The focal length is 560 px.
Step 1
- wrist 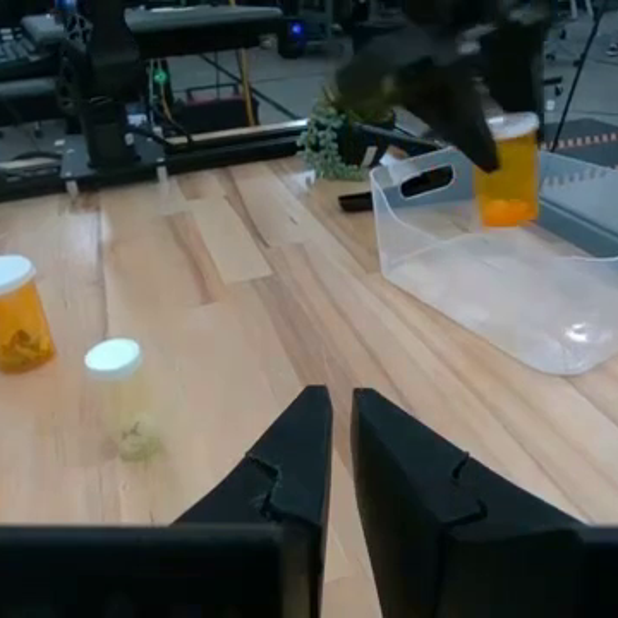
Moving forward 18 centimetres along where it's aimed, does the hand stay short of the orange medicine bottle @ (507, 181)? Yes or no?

yes

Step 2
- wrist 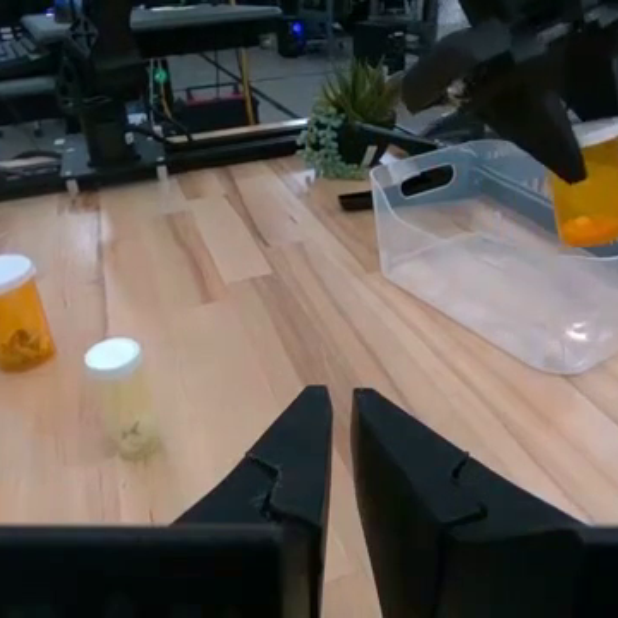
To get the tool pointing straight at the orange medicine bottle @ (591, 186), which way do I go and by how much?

right: 16.8 centimetres, then up: 1.0 centimetres

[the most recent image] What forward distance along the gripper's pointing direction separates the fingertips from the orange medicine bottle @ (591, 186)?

roughly 24.2 centimetres

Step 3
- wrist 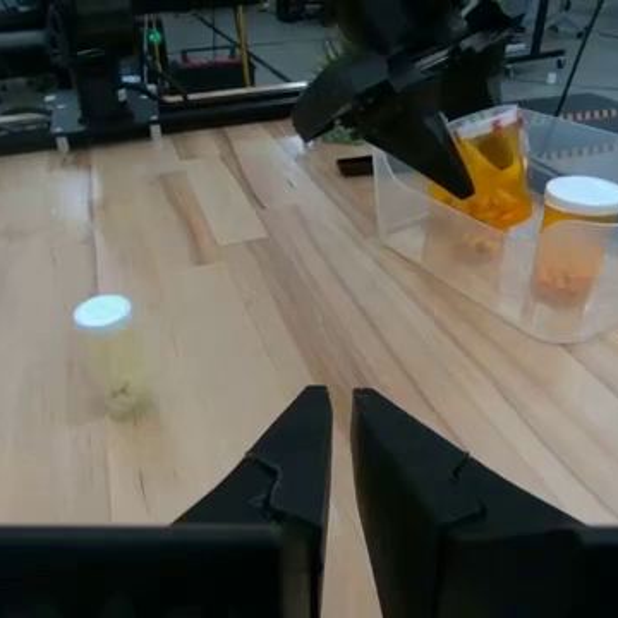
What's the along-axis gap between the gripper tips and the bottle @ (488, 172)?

roughly 25.8 centimetres

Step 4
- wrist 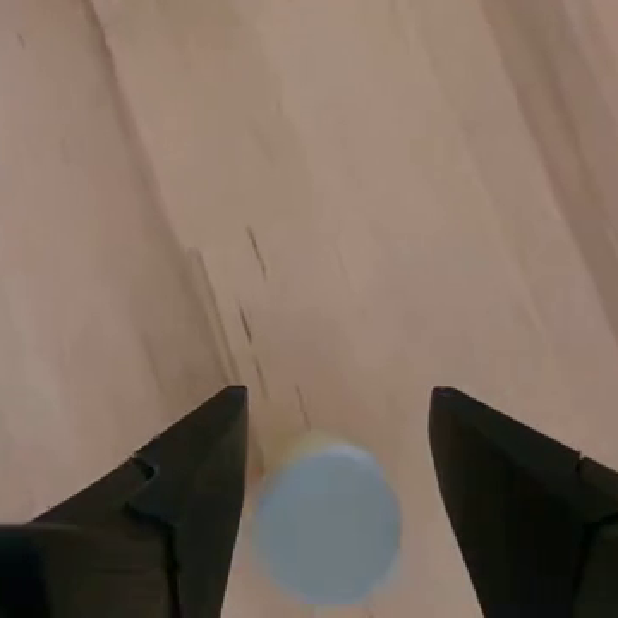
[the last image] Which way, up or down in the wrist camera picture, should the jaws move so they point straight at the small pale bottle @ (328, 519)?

down

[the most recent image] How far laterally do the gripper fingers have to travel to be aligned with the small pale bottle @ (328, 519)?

left: 0.4 centimetres

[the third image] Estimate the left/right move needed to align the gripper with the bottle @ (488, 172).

right: 11.1 centimetres

